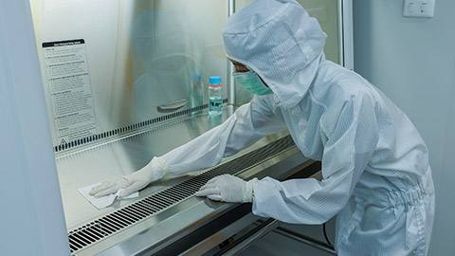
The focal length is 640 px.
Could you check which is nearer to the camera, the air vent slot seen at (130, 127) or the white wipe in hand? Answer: Going with the white wipe in hand.
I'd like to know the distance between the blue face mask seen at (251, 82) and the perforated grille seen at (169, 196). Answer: Around 0.39 meters, point to point.
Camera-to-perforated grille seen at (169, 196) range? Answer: 1.76 meters, roughly.
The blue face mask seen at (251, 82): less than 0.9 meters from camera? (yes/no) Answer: no
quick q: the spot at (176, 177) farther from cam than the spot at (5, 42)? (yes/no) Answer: yes
